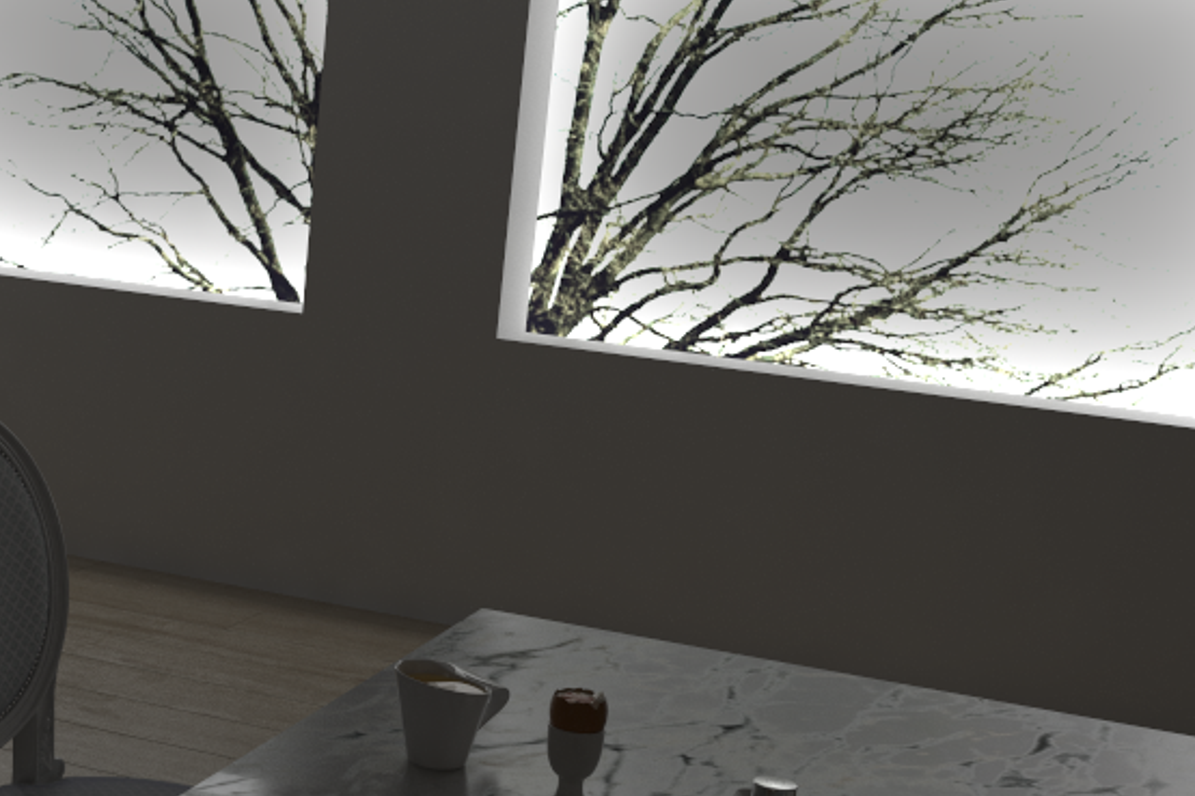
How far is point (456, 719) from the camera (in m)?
1.70
